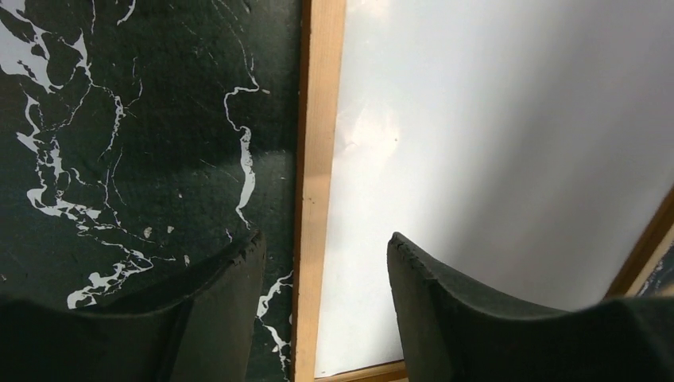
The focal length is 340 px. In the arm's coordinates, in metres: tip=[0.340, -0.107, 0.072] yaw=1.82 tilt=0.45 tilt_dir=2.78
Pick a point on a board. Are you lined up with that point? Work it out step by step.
Board: pixel (148, 83)
Spot straight below the gripper: (303, 185)
Error right in the picture: about -0.068 m
Error up in the picture: about 0.056 m
Picture right, in the arm's axes = (cos(yaw), sin(yaw)) = (cos(1.82), sin(1.82)) = (-0.247, 0.969)
Picture up, in the arm's axes = (-sin(yaw), cos(yaw)) = (-0.969, -0.247)
Move = error right * picture right + error up * picture up = -0.068 * (-0.247, 0.969) + 0.056 * (-0.969, -0.247) = (-0.037, -0.080) m
New position = tip + move = (0.340, -0.107) + (-0.037, -0.080) = (0.303, -0.187) m
Length of the move = sqrt((-0.037)^2 + (-0.080)^2) = 0.088 m
Lined up (within 0.02 m)? 0.088 >= 0.02, so no
